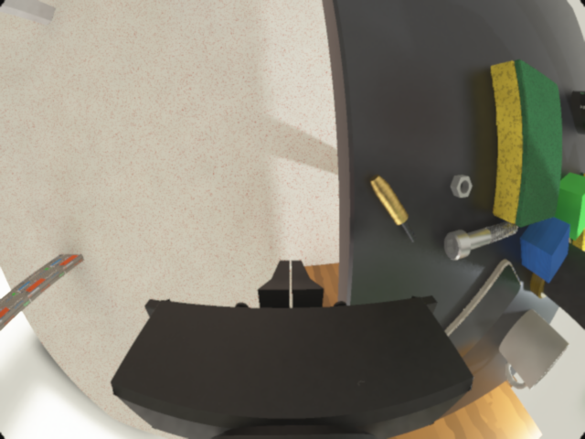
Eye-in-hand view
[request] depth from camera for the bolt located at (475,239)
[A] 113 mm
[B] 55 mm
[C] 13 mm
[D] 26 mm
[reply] A
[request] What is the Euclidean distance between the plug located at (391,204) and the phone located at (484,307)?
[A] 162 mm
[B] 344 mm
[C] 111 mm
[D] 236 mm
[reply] A
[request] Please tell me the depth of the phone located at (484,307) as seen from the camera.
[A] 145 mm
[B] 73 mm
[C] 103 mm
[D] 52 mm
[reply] A
